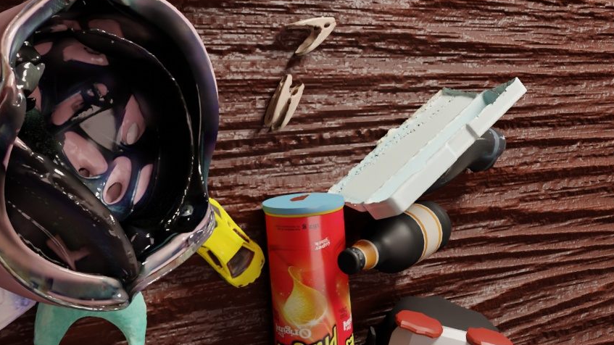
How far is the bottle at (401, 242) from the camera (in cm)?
66.9
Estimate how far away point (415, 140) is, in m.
0.665
